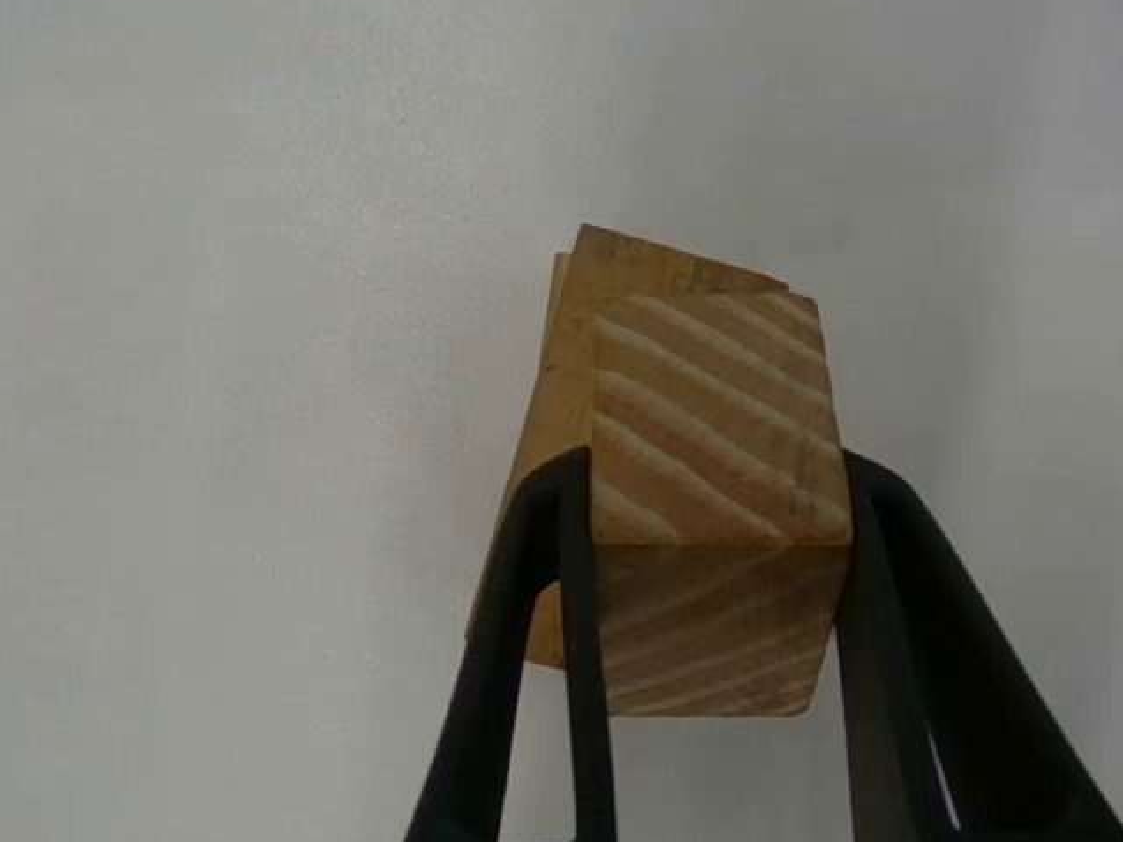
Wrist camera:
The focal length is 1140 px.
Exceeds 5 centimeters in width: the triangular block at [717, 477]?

No

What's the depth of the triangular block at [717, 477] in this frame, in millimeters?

114 millimeters

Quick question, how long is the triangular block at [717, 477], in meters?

0.048 meters

